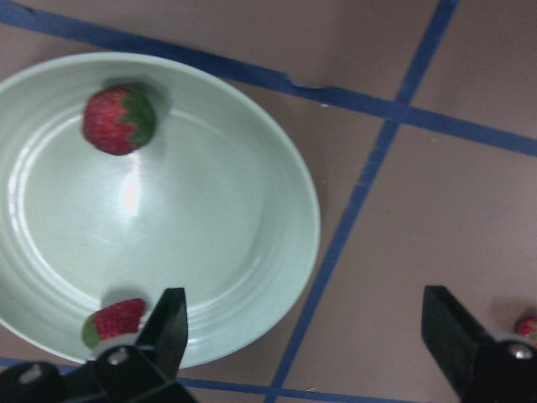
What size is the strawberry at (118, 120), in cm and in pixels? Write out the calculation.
Real size: about 3.1 cm
Edge pixels: (83, 120), (155, 120)
Size in the image = 155 - 83 = 72 px
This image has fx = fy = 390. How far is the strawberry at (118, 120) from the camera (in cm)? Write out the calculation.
Depth = focal length * real size / size in the image = 390 * 3.1 / 72 = 16.8 cm
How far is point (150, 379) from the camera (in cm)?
8.6
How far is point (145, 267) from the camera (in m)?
0.23
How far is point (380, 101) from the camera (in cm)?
19.7
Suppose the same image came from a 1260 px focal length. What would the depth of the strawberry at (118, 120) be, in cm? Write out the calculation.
Depth = focal length * real size / size in the image = 1260 * 3.1 / 72 = 54.2 cm
